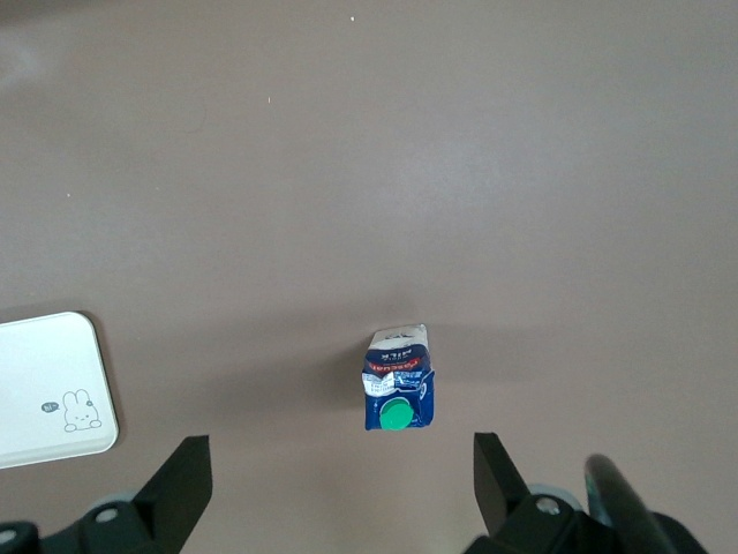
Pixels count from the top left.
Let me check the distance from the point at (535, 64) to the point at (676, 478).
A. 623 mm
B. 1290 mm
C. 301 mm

A.

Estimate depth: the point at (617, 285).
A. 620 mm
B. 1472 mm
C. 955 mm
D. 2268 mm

A.

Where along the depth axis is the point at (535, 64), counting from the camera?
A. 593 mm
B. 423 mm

A.

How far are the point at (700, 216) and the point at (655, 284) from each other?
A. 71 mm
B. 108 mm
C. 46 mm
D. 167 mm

B.

